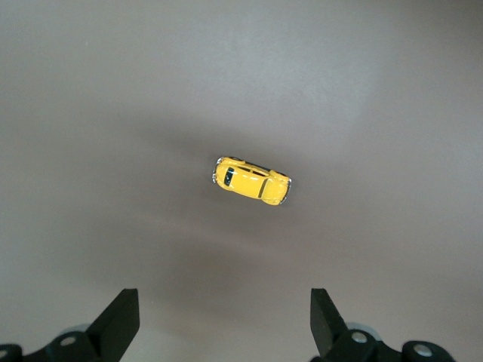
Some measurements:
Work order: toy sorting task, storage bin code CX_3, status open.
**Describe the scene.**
A small yellow toy car sits alone near the middle of a plain grey surface, seen from above. Two black gripper fingers reach in from the bottom corners, and soft shadows fall across the surface.

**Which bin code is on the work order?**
The storage bin code is CX_3.

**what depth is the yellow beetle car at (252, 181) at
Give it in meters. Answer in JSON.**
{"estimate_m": 0.397}

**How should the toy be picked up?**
Close the fingers gently across the narrow width of the car's body, then lift it straight up.

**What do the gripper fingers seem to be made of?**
They look like black plastic or dark-coated metal, with metal screws.

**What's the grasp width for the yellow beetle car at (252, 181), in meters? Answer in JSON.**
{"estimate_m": 0.045}

